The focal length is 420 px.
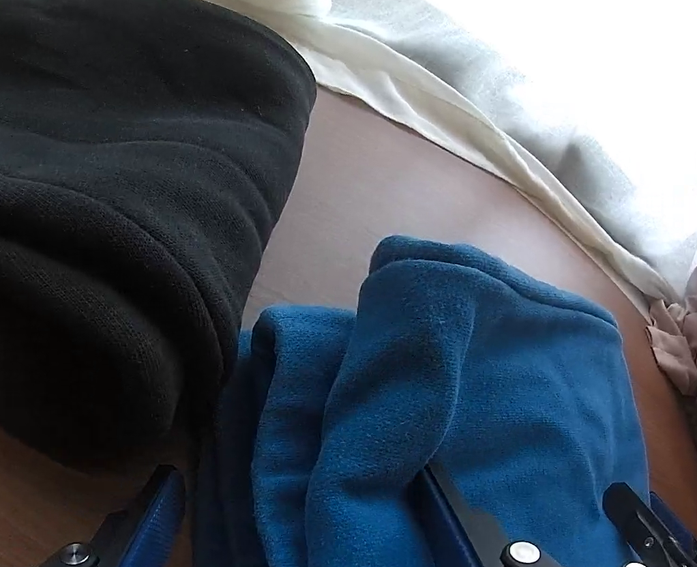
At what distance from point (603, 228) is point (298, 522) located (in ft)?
1.944

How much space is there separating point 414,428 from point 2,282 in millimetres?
99

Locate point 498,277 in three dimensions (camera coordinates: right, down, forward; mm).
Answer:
(49, -3, 131)

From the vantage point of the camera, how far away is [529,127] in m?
0.450

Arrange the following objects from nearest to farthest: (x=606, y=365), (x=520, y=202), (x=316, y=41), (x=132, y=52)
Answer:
(x=132, y=52) → (x=606, y=365) → (x=316, y=41) → (x=520, y=202)

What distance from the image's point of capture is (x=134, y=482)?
100 mm

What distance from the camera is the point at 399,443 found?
0.091 m

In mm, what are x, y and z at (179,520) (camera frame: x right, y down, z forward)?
(-45, 63, 93)

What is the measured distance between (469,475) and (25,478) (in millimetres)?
132

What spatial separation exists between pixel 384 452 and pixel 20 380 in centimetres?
8.9

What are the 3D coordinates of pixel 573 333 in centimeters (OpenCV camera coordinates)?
(9.8, 1.7, 16.2)

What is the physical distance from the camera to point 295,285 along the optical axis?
17.9cm

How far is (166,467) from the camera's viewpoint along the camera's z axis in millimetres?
95

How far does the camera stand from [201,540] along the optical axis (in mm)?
98

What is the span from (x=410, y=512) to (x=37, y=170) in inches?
5.02

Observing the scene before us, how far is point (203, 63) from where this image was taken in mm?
147

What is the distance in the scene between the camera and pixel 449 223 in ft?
0.941

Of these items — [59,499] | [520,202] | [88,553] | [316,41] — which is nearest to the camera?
[88,553]

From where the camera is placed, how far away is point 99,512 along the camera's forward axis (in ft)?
0.294

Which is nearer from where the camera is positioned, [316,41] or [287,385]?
[287,385]

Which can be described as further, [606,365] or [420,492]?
[606,365]
